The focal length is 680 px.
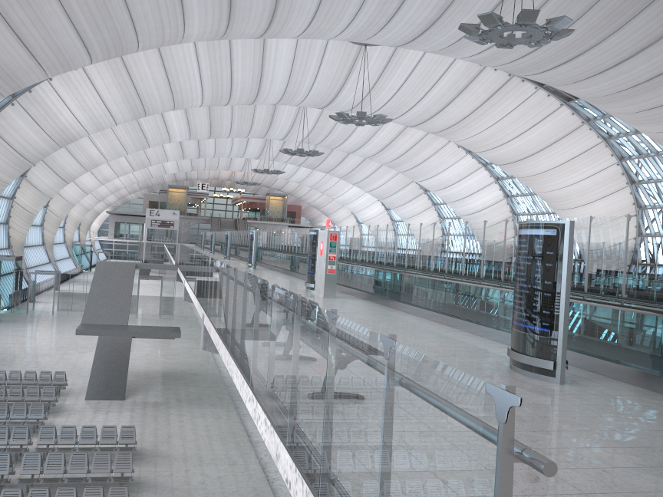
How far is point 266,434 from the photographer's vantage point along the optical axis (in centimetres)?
562

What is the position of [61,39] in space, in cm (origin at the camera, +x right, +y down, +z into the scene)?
(-1075, -833, 2690)

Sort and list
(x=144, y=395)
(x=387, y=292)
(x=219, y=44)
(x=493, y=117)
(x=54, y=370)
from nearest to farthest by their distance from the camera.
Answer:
(x=387, y=292)
(x=144, y=395)
(x=54, y=370)
(x=219, y=44)
(x=493, y=117)

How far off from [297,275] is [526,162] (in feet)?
104

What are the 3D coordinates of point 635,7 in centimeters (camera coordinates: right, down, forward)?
(1320, -1047, 2957)

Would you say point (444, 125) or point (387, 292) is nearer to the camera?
point (387, 292)

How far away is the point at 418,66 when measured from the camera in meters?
45.3

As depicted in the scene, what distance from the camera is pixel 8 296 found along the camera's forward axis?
48.8 meters

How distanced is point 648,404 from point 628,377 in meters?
1.20

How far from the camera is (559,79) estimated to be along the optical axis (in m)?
36.7

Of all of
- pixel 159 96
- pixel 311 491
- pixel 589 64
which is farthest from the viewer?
pixel 159 96

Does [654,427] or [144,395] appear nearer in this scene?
[654,427]

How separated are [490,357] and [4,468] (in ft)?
41.4

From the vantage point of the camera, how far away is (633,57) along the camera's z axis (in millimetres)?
32560

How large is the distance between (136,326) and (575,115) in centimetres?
3540

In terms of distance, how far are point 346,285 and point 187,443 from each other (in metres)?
6.92

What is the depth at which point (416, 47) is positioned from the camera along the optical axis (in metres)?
35.8

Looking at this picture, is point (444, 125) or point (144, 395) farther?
point (444, 125)

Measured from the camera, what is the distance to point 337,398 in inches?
140

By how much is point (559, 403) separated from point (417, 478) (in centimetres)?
481

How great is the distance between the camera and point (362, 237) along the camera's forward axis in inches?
971

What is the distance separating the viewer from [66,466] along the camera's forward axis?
56.3 ft

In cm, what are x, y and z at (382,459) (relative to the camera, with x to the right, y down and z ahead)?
(21, 87, 282)
